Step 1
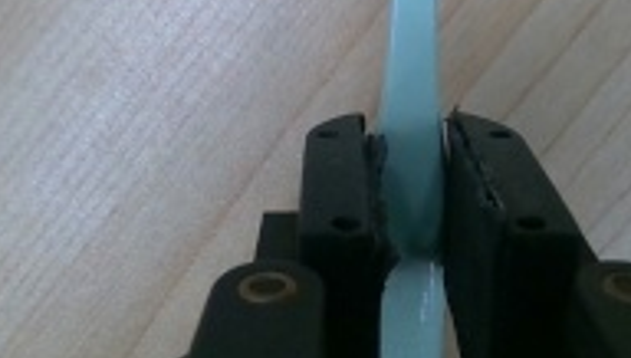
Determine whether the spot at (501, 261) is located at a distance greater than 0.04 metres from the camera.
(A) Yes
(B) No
(A) Yes
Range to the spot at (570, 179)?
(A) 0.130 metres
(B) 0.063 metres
(A) 0.130 metres
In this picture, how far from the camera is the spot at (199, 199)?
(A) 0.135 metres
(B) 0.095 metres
(A) 0.135 metres
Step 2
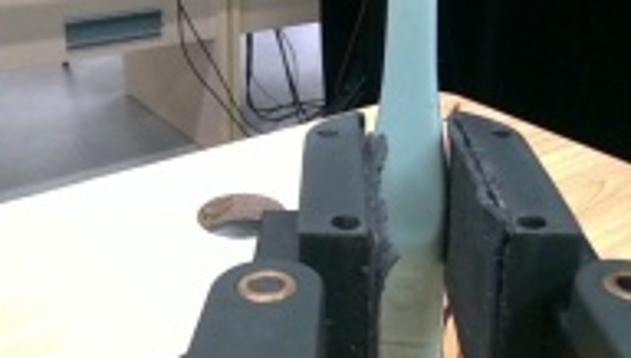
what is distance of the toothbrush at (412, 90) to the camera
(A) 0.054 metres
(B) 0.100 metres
(B) 0.100 metres
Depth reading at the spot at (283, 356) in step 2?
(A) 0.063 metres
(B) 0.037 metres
(A) 0.063 metres
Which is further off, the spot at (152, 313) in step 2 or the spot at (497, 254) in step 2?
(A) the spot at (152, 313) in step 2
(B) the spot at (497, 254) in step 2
(A) the spot at (152, 313) in step 2
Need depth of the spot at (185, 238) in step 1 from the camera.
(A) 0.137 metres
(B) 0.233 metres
(A) 0.137 metres
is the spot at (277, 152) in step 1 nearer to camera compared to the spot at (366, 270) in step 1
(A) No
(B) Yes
(A) No
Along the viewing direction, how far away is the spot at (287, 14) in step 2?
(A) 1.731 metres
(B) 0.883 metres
(A) 1.731 metres
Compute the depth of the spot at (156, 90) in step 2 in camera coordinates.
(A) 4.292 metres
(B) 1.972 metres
(B) 1.972 metres
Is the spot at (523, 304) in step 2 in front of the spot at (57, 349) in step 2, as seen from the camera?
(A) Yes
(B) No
(A) Yes
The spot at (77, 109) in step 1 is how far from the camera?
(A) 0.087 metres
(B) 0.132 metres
(B) 0.132 metres
